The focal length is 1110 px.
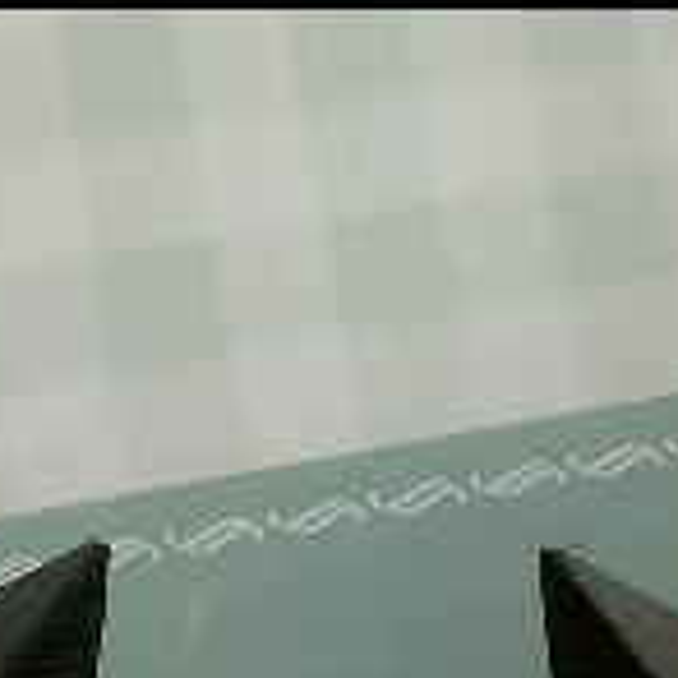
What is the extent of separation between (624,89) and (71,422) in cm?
22.0

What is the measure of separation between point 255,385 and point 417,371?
0.180ft

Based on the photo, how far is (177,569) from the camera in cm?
36.4

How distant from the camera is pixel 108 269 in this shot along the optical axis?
14.55 inches

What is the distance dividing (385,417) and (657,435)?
9.5 cm

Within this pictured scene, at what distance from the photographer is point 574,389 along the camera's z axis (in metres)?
0.381

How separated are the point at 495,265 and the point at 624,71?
82 millimetres

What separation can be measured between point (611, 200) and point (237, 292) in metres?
0.133

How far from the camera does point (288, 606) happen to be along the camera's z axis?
36.6 centimetres

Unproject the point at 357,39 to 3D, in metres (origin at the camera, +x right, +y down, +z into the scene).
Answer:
(0.006, -0.101, 0.382)

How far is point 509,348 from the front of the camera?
1.247ft

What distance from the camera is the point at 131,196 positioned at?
372 millimetres

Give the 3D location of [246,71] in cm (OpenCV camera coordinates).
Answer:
(-3.1, -8.9, 37.8)

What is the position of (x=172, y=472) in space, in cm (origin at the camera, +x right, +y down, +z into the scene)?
(-5.5, 4.5, 36.7)

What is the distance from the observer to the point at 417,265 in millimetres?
379

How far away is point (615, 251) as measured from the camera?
0.386 m

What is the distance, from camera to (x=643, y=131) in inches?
15.33

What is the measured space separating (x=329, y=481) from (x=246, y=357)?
5.0 centimetres
